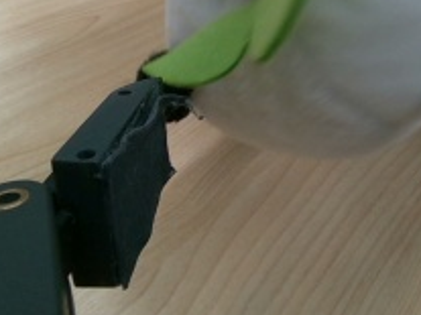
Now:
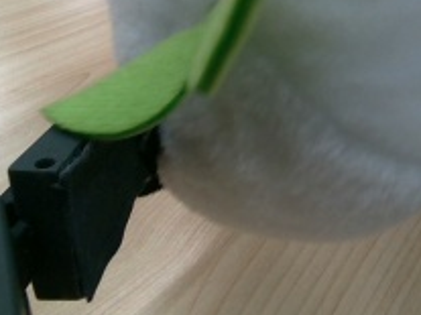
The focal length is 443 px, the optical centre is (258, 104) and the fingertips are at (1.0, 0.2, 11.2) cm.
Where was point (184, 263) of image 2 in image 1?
[187, 211]
